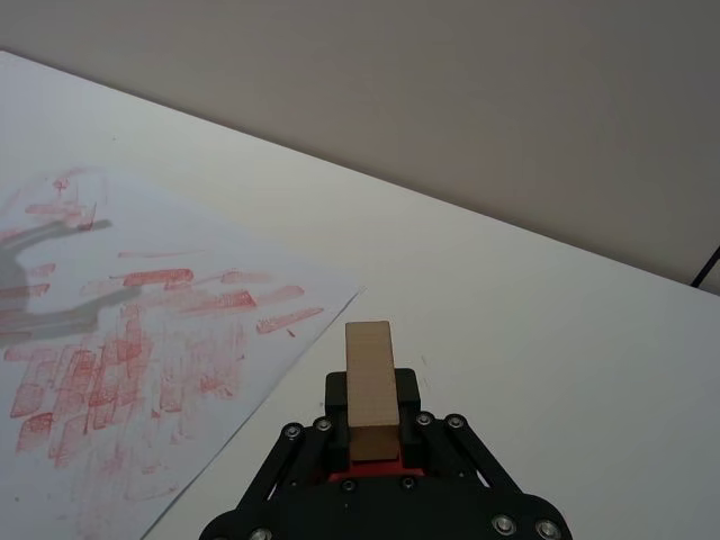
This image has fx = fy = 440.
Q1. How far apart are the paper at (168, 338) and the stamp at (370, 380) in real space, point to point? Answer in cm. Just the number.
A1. 13.8

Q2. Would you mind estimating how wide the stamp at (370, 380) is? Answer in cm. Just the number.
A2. 1.7

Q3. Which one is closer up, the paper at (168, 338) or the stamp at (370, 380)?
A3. stamp

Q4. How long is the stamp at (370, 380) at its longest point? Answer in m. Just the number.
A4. 0.048

